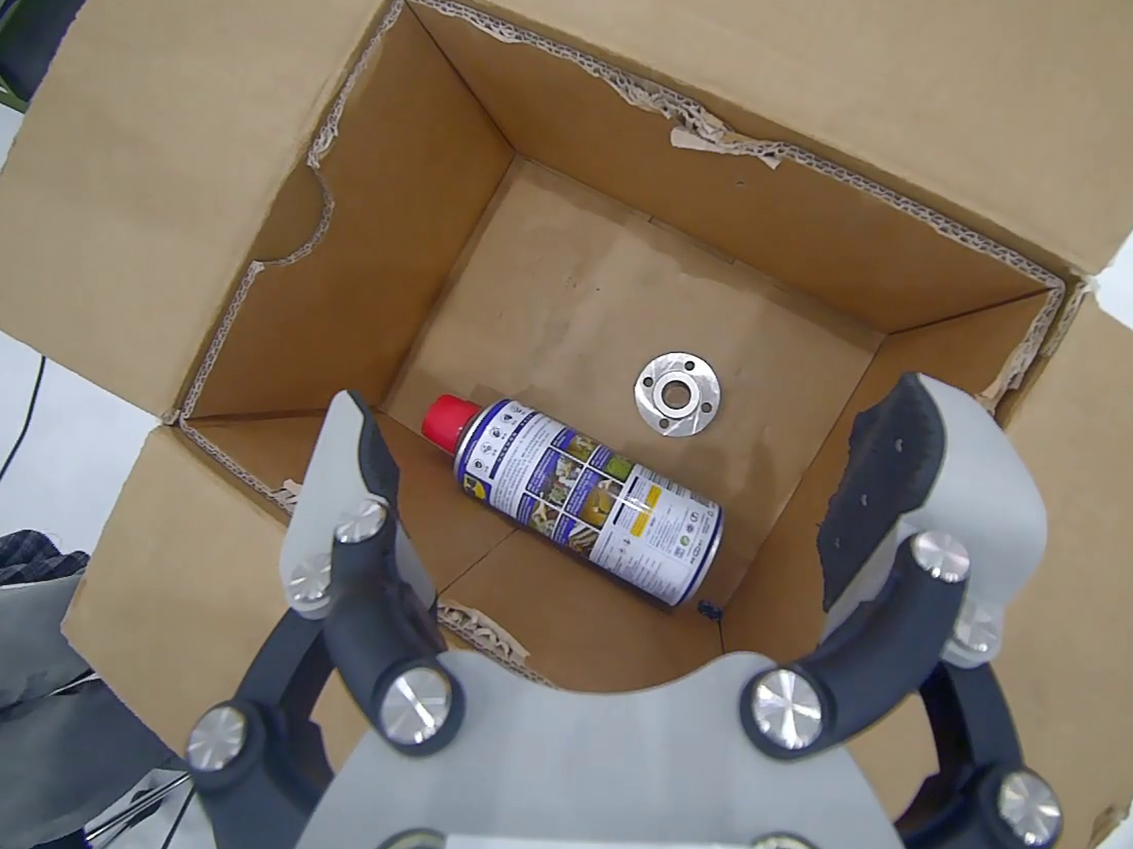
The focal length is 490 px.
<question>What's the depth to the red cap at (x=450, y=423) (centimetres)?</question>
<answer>30.3cm</answer>
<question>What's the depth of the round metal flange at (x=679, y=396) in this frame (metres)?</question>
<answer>0.331m</answer>
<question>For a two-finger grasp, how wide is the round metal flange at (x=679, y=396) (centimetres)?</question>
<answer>5.8cm</answer>
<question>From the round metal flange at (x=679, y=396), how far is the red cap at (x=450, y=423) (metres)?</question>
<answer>0.149m</answer>
